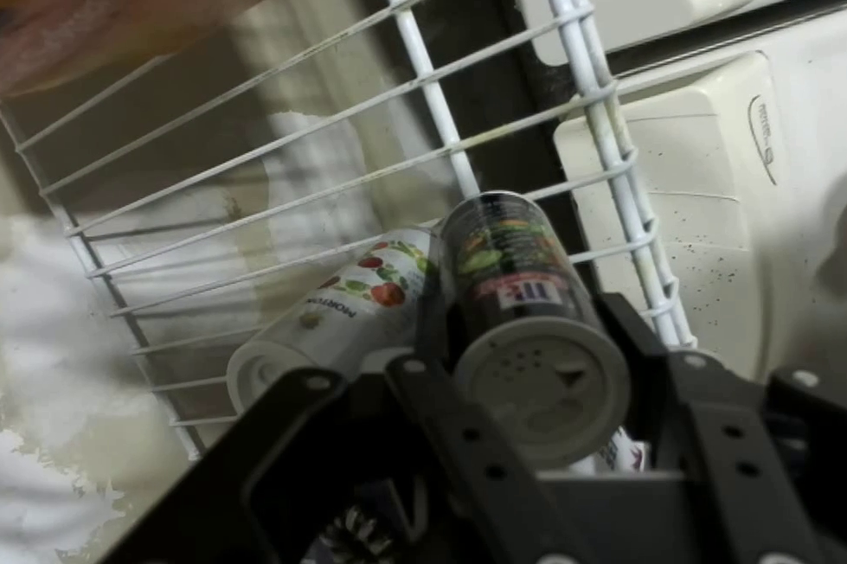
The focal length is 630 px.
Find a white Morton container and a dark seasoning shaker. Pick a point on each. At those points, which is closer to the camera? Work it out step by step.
White Morton container: pixel (347, 309), depth ≈ 18.6 cm
Dark seasoning shaker: pixel (511, 265), depth ≈ 16.4 cm
Compare the depths: 16.4 < 18.6
Answer: dark seasoning shaker
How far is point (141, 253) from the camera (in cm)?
41.7
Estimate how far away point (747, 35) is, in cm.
43.7
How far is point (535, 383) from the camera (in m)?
0.142
